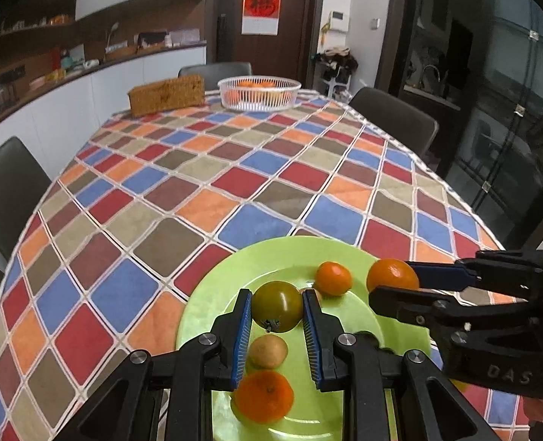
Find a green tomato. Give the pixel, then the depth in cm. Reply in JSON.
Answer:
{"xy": [278, 306], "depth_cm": 10.1}

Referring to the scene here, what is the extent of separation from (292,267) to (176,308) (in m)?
0.118

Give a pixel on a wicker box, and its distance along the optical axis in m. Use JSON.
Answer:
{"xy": [166, 96], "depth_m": 0.605}

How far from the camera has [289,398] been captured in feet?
0.393

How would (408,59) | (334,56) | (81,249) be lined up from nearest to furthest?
(81,249), (408,59), (334,56)

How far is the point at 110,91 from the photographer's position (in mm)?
1210

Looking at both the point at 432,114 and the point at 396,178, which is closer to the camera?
the point at 396,178

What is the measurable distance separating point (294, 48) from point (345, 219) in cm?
222.2

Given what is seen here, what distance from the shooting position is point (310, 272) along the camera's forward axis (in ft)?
0.724

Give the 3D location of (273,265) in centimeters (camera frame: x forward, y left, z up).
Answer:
(21.9, -0.1, -4.3)

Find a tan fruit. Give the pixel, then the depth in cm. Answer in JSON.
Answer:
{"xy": [268, 351], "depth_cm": 14.6}

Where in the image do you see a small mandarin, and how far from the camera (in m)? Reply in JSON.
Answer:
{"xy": [333, 278], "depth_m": 0.195}

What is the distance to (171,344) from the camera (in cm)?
16.6

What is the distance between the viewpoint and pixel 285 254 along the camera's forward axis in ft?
0.746

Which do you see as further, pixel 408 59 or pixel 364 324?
pixel 408 59

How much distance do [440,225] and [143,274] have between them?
1.392 feet

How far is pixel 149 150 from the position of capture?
0.428 meters

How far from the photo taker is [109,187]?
0.331m

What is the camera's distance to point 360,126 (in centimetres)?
60.2

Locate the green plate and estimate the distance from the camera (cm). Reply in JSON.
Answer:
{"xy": [204, 305], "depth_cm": 17.9}

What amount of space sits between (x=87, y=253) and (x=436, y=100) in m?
2.592

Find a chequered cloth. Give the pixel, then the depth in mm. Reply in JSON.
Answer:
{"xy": [204, 192], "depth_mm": 321}

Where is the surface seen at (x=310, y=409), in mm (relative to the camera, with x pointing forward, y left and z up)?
(131, -29, -141)
